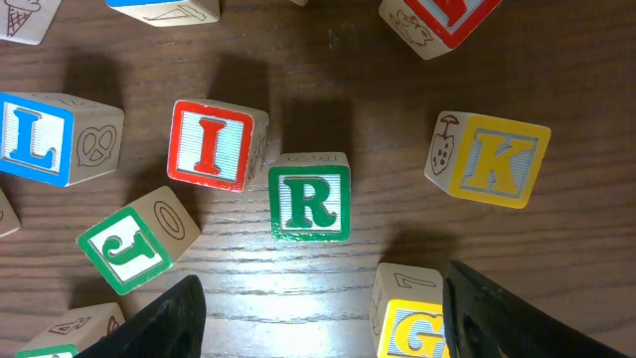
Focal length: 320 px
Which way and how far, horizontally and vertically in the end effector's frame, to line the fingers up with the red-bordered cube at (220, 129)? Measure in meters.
0.03 meters left; 0.04 meters up

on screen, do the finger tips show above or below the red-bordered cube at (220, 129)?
Below

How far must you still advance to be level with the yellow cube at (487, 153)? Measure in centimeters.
3 centimeters

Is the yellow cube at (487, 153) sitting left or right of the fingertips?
Right

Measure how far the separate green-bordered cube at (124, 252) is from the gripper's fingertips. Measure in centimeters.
8 centimeters

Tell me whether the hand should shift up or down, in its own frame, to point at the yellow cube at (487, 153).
Up

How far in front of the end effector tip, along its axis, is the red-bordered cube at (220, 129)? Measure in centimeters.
4 centimeters

